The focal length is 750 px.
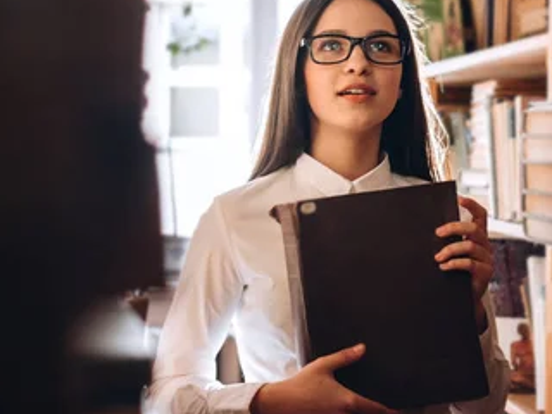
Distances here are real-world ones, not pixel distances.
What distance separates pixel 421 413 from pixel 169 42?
2491mm

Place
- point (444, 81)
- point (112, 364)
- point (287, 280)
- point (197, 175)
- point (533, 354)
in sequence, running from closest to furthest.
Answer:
point (112, 364), point (287, 280), point (533, 354), point (444, 81), point (197, 175)

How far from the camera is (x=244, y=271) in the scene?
1105mm

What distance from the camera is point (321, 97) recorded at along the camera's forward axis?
1118 mm

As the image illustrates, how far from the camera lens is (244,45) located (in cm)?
334

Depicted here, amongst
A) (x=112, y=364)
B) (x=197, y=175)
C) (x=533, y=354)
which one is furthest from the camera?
(x=197, y=175)

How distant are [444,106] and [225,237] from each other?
1.59 m

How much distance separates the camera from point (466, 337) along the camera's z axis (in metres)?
0.99

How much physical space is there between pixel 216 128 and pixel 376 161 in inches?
86.1

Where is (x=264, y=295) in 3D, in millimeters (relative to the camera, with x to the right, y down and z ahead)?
(-17, 127, 1090)

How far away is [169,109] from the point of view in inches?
129

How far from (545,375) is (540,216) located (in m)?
0.38

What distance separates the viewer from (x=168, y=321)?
1.08m

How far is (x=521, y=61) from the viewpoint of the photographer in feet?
6.18

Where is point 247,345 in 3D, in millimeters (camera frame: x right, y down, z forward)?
(-44, 208, 1139)

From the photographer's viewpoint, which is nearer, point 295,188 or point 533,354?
point 295,188

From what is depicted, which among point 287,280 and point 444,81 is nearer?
point 287,280

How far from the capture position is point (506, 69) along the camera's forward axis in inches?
84.3

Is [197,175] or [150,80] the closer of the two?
[150,80]

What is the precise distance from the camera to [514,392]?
202 centimetres

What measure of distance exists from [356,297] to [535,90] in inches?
54.2

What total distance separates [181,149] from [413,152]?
2053 millimetres

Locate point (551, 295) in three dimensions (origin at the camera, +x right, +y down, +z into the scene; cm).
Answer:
(57, 18, 160)
